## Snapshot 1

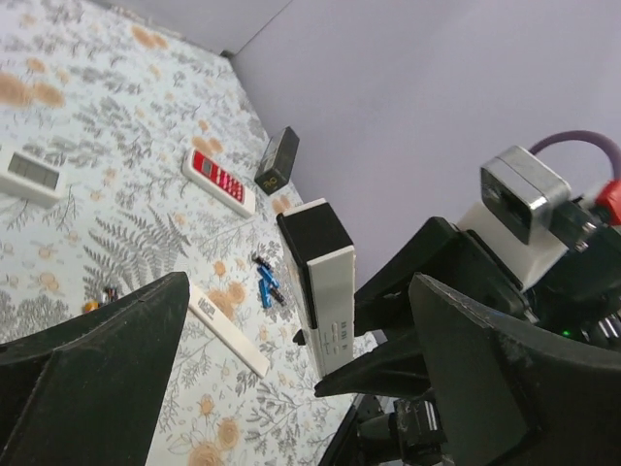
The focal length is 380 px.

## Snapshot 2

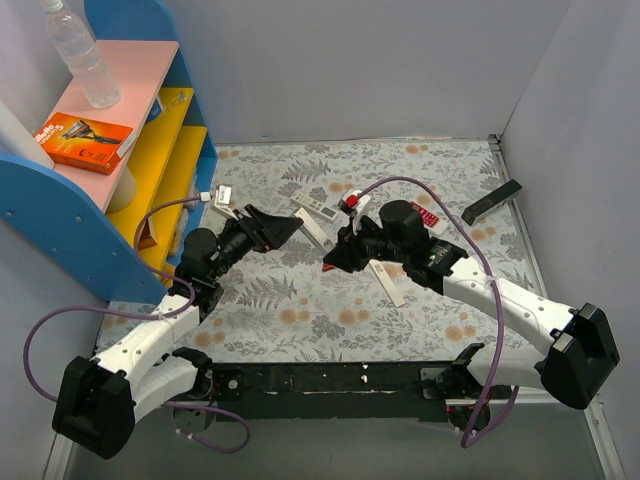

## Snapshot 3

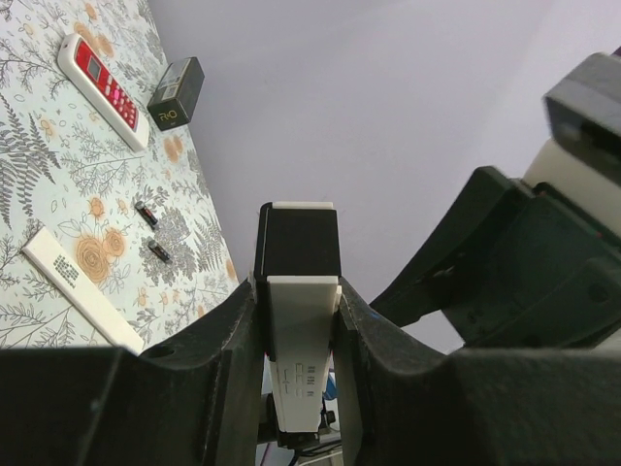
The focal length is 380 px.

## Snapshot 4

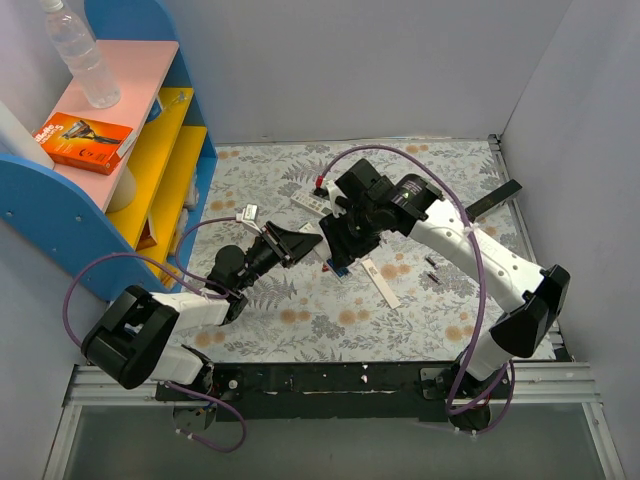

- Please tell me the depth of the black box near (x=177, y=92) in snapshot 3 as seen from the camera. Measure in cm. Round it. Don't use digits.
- Fifty-four centimetres.
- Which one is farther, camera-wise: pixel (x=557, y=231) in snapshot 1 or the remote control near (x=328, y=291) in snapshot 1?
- Pixel (x=557, y=231) in snapshot 1.
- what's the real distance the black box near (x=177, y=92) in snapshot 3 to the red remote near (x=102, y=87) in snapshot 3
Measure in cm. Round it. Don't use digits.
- Fifteen centimetres.
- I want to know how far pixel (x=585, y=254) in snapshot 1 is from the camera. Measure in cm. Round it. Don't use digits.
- Twenty-four centimetres.
